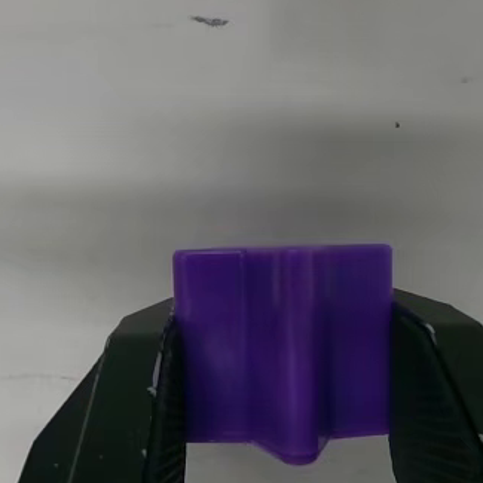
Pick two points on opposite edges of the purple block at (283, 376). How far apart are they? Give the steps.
Real size: about 2.9 cm
Endpoints: (283, 248), (283, 459)
Size in the image = 459 - 248 = 211 px
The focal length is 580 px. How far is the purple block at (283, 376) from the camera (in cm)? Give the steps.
Depth = focal length * real size / size in the image = 580 * 2.9 / 211 = 8.0 cm
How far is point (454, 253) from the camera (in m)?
0.102
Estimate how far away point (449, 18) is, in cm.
10.1
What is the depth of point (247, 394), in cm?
8.2
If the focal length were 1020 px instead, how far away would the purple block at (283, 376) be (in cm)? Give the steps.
Depth = focal length * real size / size in the image = 1020 * 2.9 / 211 = 14.0 cm
